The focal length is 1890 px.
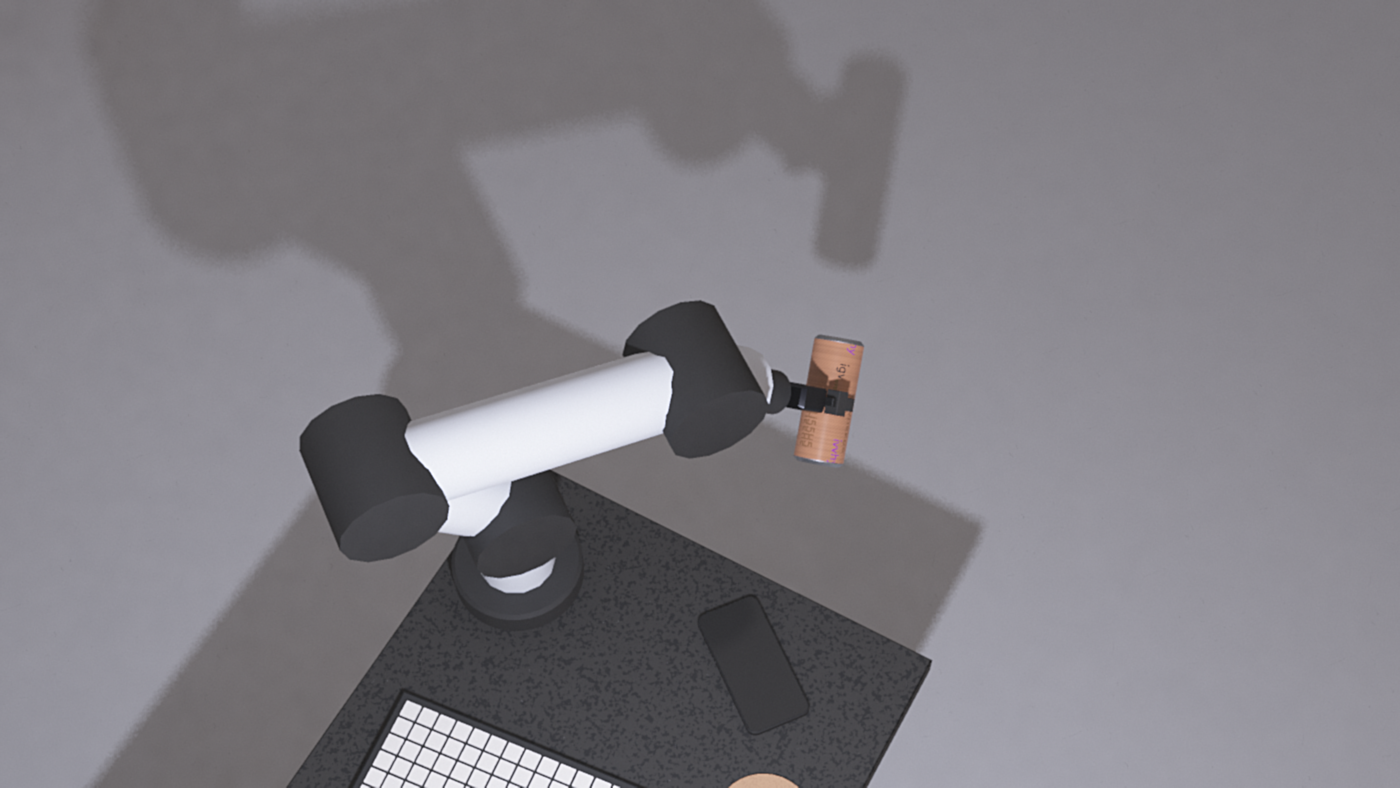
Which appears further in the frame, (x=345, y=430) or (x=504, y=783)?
(x=504, y=783)

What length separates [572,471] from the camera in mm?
2772

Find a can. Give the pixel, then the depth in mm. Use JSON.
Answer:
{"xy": [832, 374], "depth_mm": 1959}

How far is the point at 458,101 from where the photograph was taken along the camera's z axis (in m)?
3.138

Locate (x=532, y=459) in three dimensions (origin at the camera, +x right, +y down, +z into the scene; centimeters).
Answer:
(-15.4, 6.0, 173.6)

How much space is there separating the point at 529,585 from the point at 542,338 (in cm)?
100.0

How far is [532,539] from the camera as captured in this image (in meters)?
1.821

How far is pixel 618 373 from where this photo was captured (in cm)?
177.1

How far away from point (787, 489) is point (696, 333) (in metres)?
0.990

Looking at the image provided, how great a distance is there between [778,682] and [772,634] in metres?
0.053

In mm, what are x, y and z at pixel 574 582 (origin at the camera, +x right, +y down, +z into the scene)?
(-129, 194, 1951)

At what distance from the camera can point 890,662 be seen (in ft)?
6.360

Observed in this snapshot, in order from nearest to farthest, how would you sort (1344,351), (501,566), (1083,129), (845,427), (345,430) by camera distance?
1. (345,430)
2. (501,566)
3. (845,427)
4. (1344,351)
5. (1083,129)

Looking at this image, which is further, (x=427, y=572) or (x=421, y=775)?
(x=427, y=572)

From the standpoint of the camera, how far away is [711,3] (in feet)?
10.657

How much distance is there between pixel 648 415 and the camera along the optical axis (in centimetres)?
177.1

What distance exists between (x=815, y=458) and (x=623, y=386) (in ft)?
0.935

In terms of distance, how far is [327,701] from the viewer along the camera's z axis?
2.588 meters
